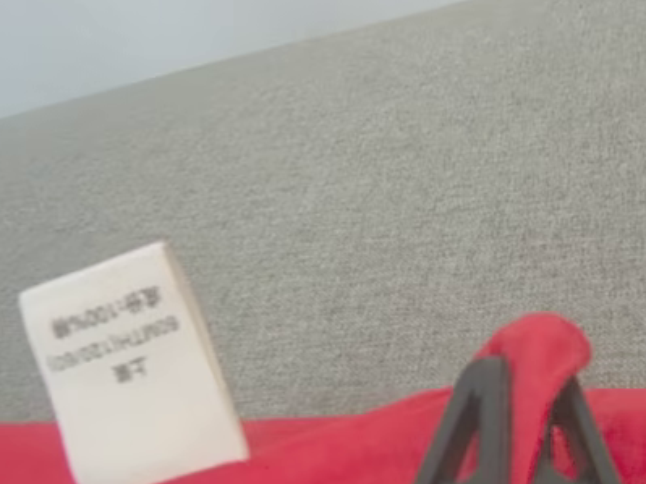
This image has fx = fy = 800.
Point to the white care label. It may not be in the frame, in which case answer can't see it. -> x=131, y=369
